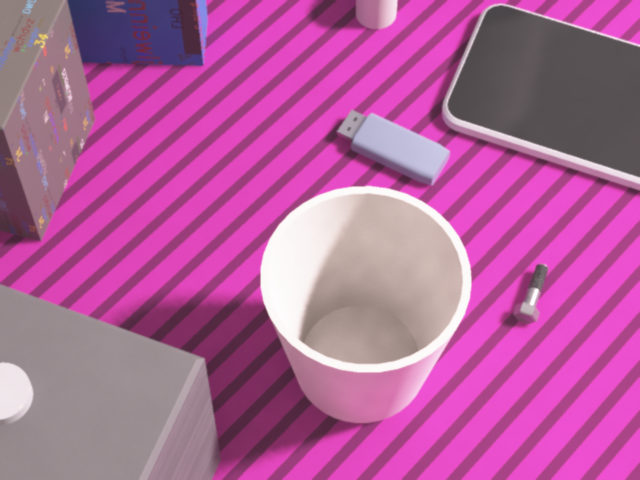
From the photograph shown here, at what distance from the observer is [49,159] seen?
0.62 m

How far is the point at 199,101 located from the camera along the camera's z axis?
2.208ft

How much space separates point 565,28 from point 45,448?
1.120 ft

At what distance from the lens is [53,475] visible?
47.4cm

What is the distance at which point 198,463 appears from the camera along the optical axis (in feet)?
1.78

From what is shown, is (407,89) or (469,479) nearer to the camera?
(469,479)

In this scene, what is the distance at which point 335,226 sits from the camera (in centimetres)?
57.0

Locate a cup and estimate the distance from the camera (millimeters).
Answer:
(364, 297), 610 millimeters

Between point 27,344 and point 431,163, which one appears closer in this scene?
point 27,344

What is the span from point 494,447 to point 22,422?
20.3 cm

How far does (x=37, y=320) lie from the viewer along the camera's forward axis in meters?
0.50

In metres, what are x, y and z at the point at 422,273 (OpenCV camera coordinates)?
(0.042, 0.014, 0.578)

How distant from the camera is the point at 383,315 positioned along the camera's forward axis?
61.3 cm

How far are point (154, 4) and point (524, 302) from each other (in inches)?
8.38

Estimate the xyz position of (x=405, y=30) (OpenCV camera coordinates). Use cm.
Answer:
(4.2, -10.2, 69.4)

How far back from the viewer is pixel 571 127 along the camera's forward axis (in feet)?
2.15

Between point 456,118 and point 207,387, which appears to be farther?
point 456,118

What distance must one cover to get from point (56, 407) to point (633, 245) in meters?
0.28
